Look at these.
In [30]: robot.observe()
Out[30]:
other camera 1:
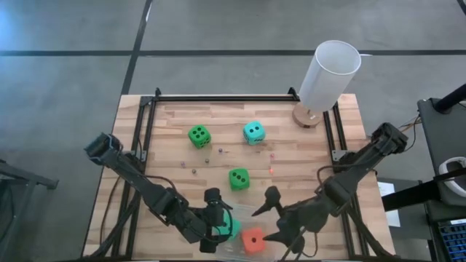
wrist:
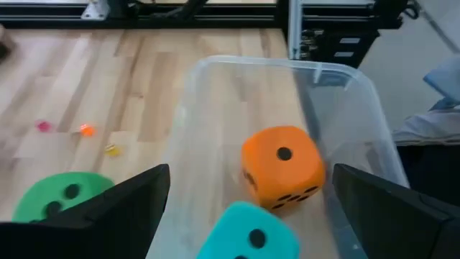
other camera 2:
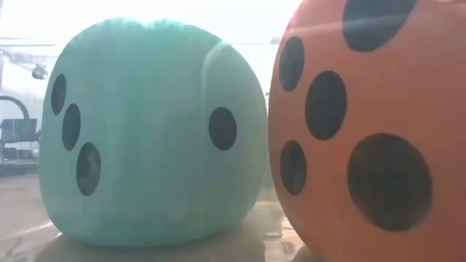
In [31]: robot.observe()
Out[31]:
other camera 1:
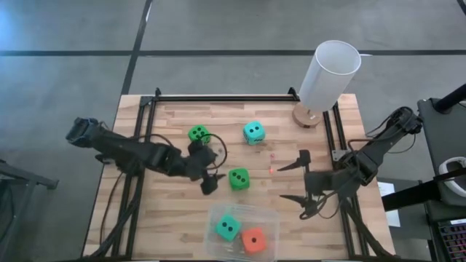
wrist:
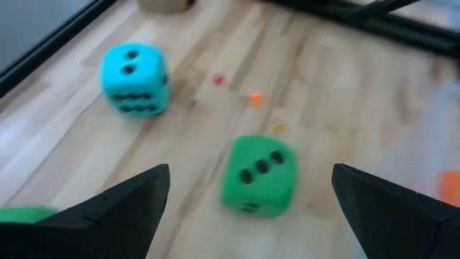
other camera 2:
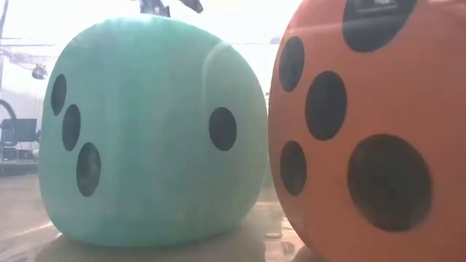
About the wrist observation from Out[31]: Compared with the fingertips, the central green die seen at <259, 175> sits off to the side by 2 centimetres to the right.
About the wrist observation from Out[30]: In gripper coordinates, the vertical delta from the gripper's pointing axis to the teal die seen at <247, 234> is 11 centimetres down.
